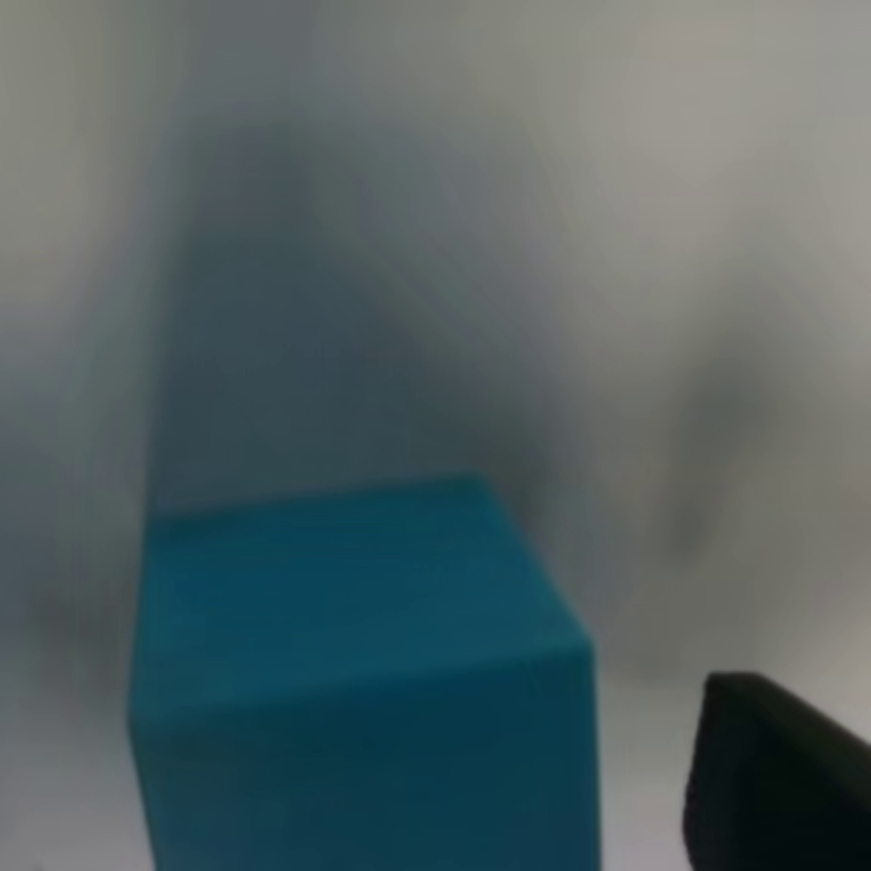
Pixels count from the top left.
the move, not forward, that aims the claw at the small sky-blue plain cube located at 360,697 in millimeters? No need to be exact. right by 2 and up by 20
